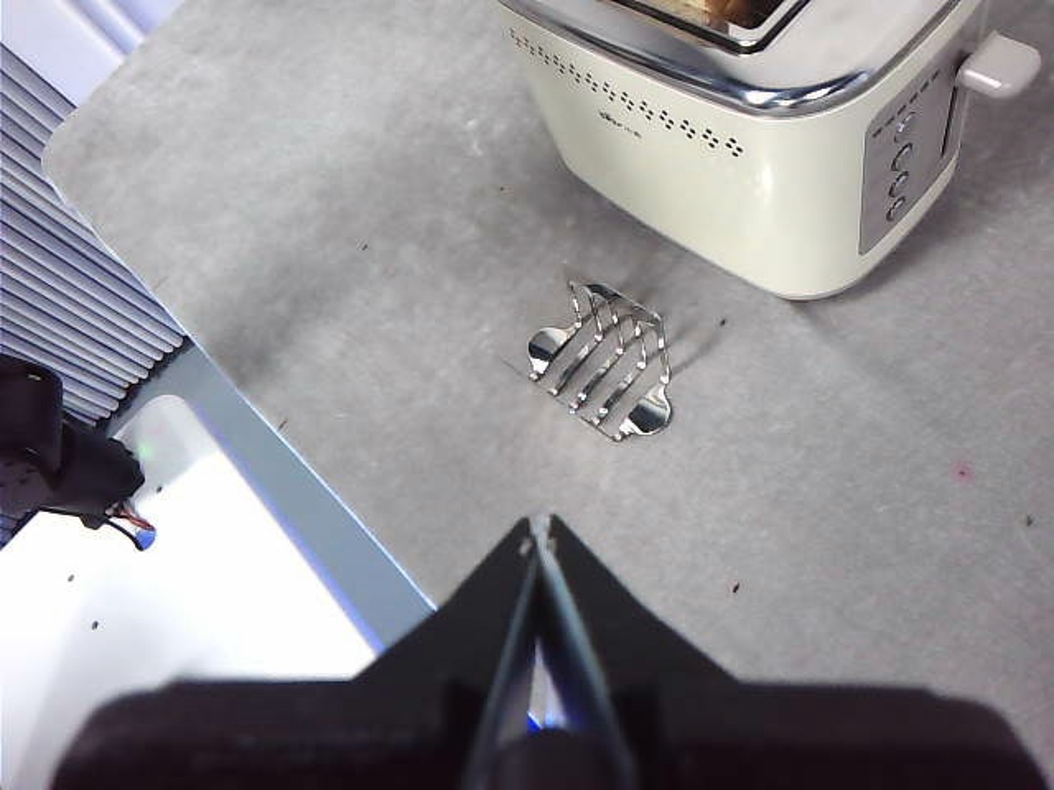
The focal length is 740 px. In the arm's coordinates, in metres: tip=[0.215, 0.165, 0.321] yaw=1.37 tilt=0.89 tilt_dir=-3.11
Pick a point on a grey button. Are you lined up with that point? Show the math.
Grey button: pixel (906, 127)
Spot straight below the gripper: (702, 721)
Gap right in the image ≈ 0.125 m
Gap up in the image ≈ 0.237 m
Image right, in the arm's axes = (cos(yaw), sin(yaw)) = (cos(1.37), sin(1.37)) = (0.199, 0.980)
Image up, in the arm's axes = (-sin(yaw), cos(yaw)) = (-0.980, 0.199)
Move = gap right · image right + gap up · image up = 0.125 · (0.199, 0.980) + 0.237 · (-0.980, 0.199) = (-0.207, 0.170) m
Goal = tip + move = (0.215, 0.165) + (-0.207, 0.170) = (0.008, 0.335) m
Distance to move = √((-0.207)² + 0.170²) = 0.268 m
Lined up (within 0.02 m)? 0.268 ≥ 0.02, so no
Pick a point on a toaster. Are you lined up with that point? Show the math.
Toaster: pixel (781, 135)
Spot straight below the gripper: (702, 721)
Gap right in the image ≈ 0.068 m
Gap up in the image ≈ 0.216 m
Image right, in the arm's axes = (cos(yaw), sin(yaw)) = (cos(1.37), sin(1.37)) = (0.199, 0.980)
Image up, in the arm's axes = (-sin(yaw), cos(yaw)) = (-0.980, 0.199)
Move = gap right · image right + gap up · image up = 0.068 · (0.199, 0.980) + 0.216 · (-0.980, 0.199) = (-0.198, 0.110) m
Goal = tip + move = (0.215, 0.165) + (-0.198, 0.110) = (0.017, 0.275) m
Distance to move = √((-0.198)² + 0.110²) = 0.227 m
Lined up (within 0.02 m)? 0.227 ≥ 0.02, so no
